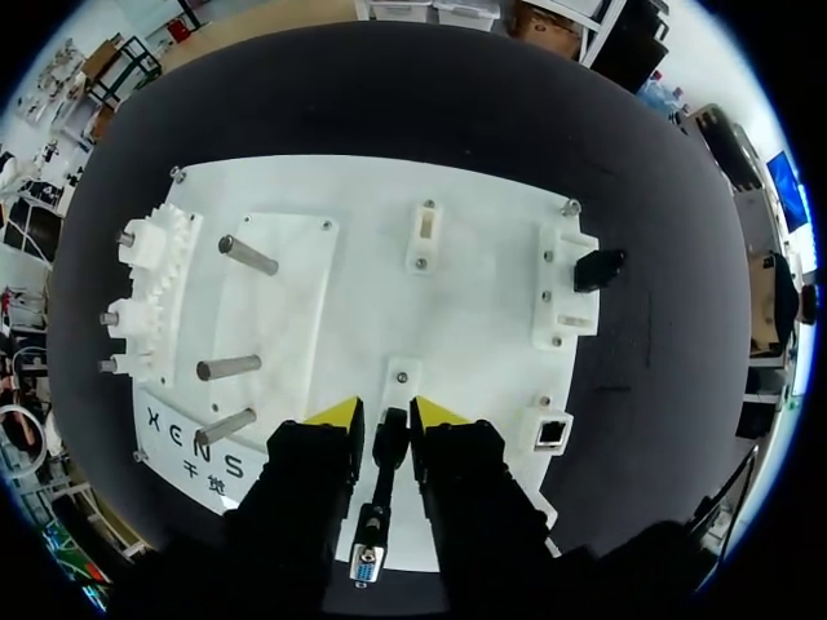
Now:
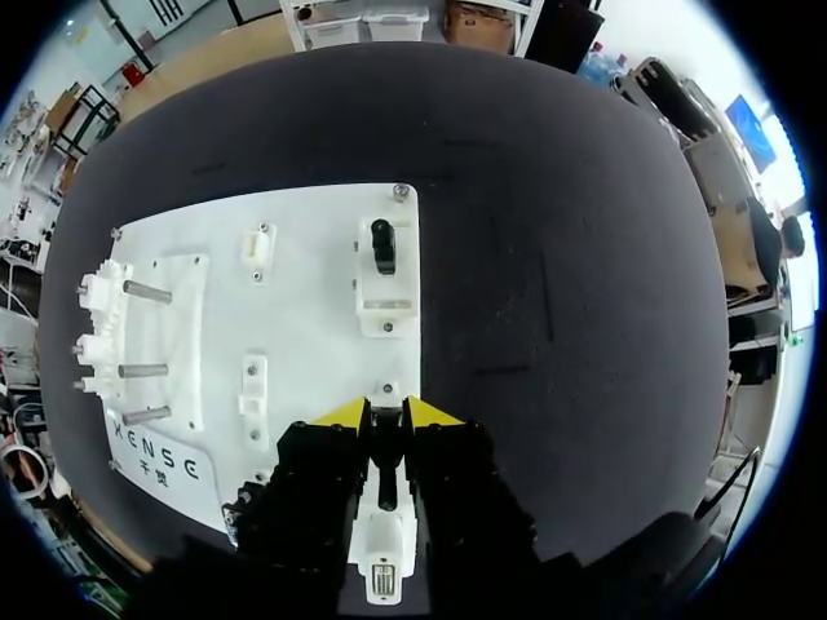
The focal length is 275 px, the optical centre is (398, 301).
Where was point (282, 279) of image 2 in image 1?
[450, 272]
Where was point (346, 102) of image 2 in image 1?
[494, 93]
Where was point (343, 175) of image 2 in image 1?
[505, 170]
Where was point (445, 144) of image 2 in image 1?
[588, 167]
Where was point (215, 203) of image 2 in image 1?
[347, 160]
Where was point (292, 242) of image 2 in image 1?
[463, 231]
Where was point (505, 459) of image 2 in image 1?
[598, 467]
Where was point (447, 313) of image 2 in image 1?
hidden
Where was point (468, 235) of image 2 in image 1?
hidden
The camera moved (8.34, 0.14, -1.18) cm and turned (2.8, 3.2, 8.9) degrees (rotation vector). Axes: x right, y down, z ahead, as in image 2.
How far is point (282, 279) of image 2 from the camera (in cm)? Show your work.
In image 1: (450, 272)
Lens distortion: small
Without the rotation = (450, 272) rotated by (-2.8, -3.2, -8.9) degrees = (430, 279)
Shift in x = 430 − 282 = 148 px
Pixels from centre = 430 − 398 = 32 px
Depth = (focal length × move right − pixels from centre × move ahead) / shift = (275 × 8.34 − 32 × (-1.18)) / 148 = (2293.5 − (-37.76)) / 148 = 2331.26 / 148 = 15.8 cm
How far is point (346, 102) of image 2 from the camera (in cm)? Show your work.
In image 1: (494, 93)
Lens distortion: too large to triangulate
Depth by eye ≈ 18.3 cm
